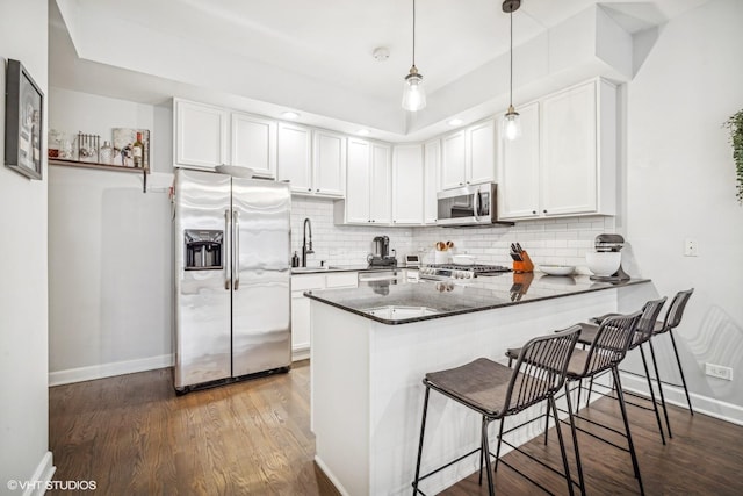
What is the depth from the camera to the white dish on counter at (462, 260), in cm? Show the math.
Edge pixels: (451, 259), (475, 259)
Real span across the view ~ 27.2 cm
Span in the image = 475 - 451 = 24 px
Focal length ~ 350 px
Distance = focal length * real span / span in the image = 350 * 27.2 / 24 = 396.7 cm
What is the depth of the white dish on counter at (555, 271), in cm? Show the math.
Edge pixels: (538, 269), (576, 271)
Real span across the view ~ 32.4 cm
Span in the image = sqrt((576 - 538)**2 + (271 - 269)**2) = 38 px
Distance = focal length * real span / span in the image = 350 * 32.4 / 38 = 298.4 cm
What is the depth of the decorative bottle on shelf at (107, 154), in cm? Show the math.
Edge pixels: (106, 140), (106, 164)
Real span across the view ~ 21.0 cm
Span in the image = 164 - 140 = 24 px
Distance = focal length * real span / span in the image = 350 * 21.0 / 24 = 306.2 cm
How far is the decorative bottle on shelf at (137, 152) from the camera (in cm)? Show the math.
Edge pixels: (137, 131), (137, 167)
Real span across the view ~ 33.2 cm
Span in the image = 167 - 131 = 36 px
Distance = focal length * real span / span in the image = 350 * 33.2 / 36 = 322.8 cm
